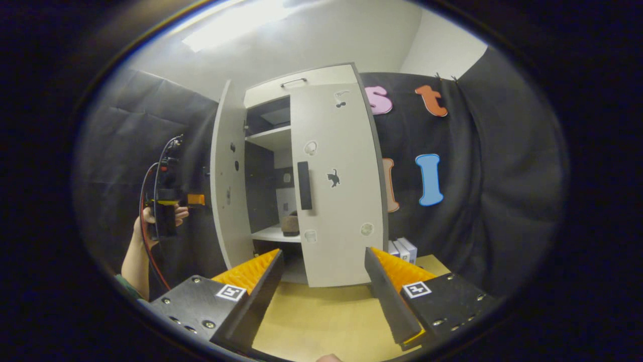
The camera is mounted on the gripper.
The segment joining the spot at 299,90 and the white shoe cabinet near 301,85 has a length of 4.2 centimetres.
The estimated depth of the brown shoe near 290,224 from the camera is 57.2 centimetres.
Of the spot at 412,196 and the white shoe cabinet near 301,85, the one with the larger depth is the spot at 412,196.
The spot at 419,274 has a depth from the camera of 8.3 centimetres.
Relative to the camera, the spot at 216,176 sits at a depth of 39.1 centimetres.
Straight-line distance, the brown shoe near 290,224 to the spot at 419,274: 53.4 centimetres.
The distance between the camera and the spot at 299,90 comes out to 53.2 centimetres.
